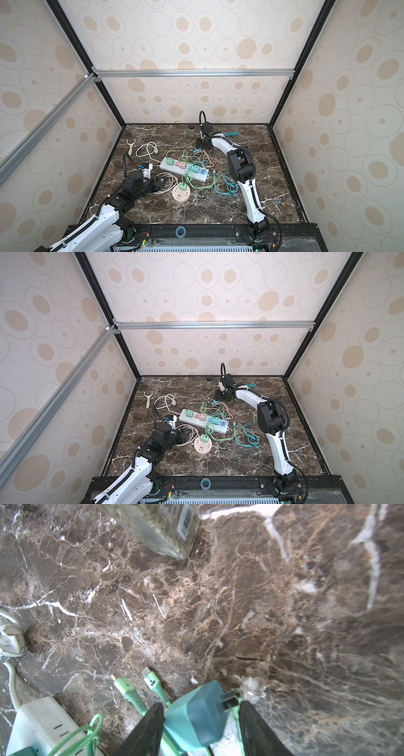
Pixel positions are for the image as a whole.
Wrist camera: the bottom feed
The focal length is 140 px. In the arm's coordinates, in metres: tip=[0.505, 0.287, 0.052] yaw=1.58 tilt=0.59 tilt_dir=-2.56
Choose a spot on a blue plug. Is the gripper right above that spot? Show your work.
Blue plug: pixel (197, 719)
Where the gripper would land: (200, 709)
Gap right in the picture ≈ 0.000 m
Gap up in the picture ≈ -0.002 m
Picture right, in the arm's axes = (cos(yaw), sin(yaw)) = (cos(1.58), sin(1.58)) = (-0.009, 1.000)
Picture up, in the arm's axes = (-sin(yaw), cos(yaw)) = (-1.000, -0.009)
Move = gap right × picture right + gap up × picture up = 0.000 × (-0.009, 1.000) + (-0.002) × (-1.000, -0.009) = (0.002, 0.000) m
Goal = tip + move = (0.505, 0.287) + (0.002, 0.000) = (0.507, 0.287) m
Distance to move = √(0.002² + 0.000²) = 0.002 m
Lined up (within 0.02 m)? 0.002 < 0.02, so yes
